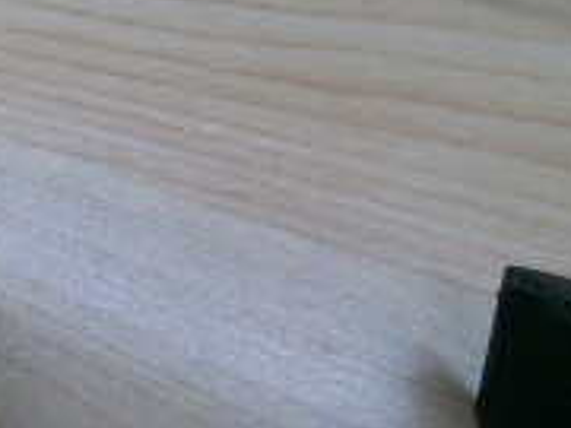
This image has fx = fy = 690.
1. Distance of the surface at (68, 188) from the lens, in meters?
About 0.114 meters.
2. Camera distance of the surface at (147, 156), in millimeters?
Estimated at 120 millimeters.
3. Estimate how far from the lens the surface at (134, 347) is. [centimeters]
10.1 centimeters, roughly.
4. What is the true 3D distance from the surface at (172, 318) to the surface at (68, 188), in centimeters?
Just about 3.0 centimeters.
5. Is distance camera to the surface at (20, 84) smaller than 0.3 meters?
yep
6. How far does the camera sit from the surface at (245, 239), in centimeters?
I'd say 11.5 centimeters.
